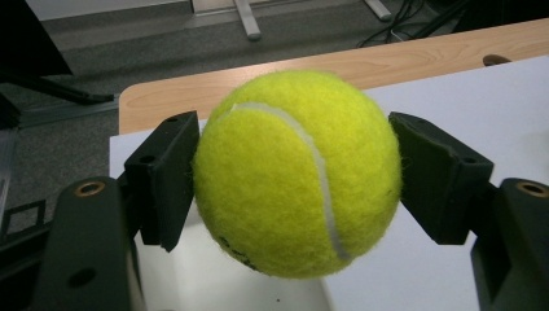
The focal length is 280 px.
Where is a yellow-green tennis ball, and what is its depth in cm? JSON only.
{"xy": [298, 158], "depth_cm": 7.5}
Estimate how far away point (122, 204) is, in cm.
6.9
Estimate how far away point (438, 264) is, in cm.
24.4
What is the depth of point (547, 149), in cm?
31.9
